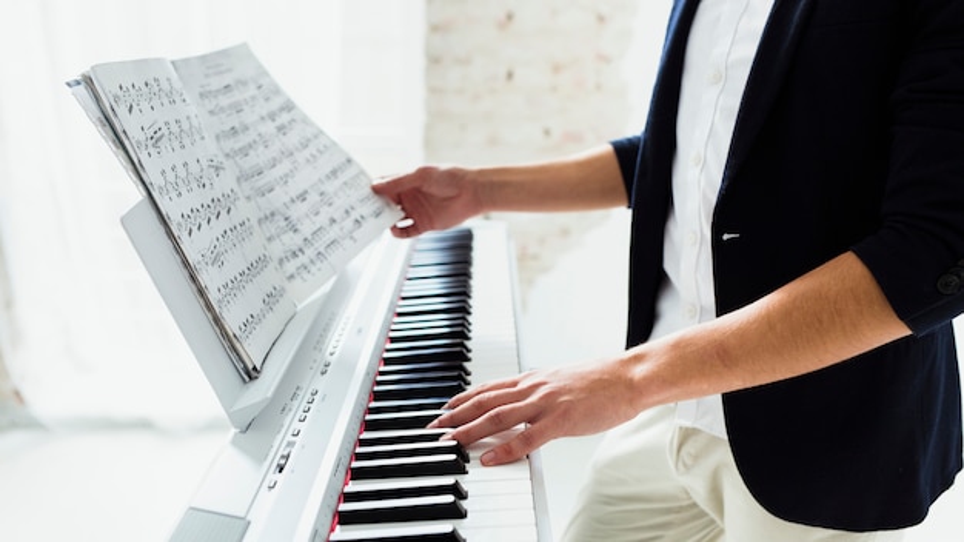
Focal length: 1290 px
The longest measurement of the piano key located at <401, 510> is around 96 mm.
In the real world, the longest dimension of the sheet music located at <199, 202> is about 272 mm.
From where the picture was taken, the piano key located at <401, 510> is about 977 mm away.
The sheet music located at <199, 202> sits 1097 mm from the camera.
